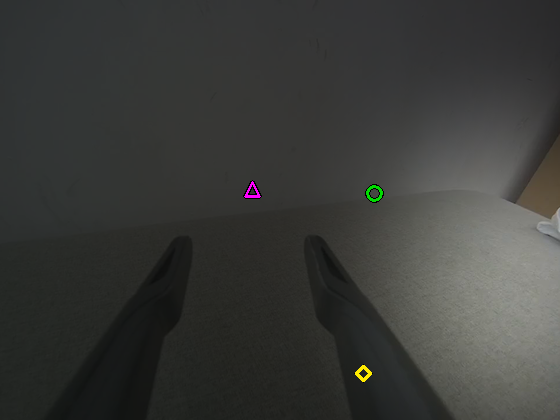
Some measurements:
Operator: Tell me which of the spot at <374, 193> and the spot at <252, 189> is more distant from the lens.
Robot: The spot at <374, 193>
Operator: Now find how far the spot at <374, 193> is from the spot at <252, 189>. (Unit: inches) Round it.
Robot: 13 in
